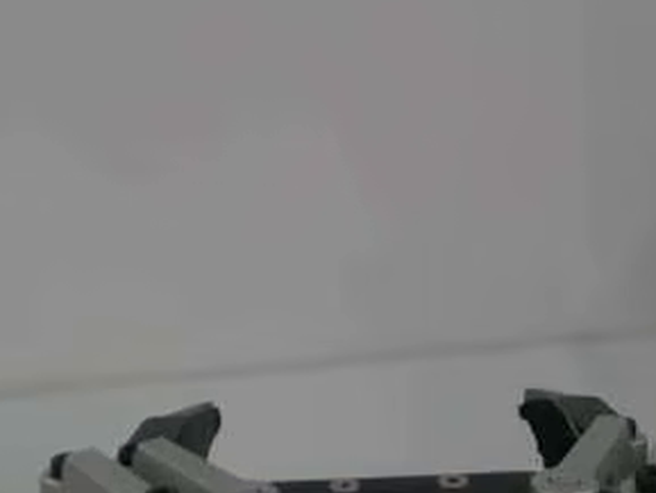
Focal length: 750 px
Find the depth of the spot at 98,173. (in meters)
Estimated at 0.573 meters.
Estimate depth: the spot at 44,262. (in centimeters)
The spot at 44,262 sits about 59.5 centimeters away.
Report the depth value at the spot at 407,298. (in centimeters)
59.6 centimeters or so.
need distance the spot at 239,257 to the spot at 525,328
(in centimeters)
approx 23.5 centimeters
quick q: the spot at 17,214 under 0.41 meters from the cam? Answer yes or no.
No.
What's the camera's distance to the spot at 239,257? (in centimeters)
Somewhere near 58.9 centimeters.
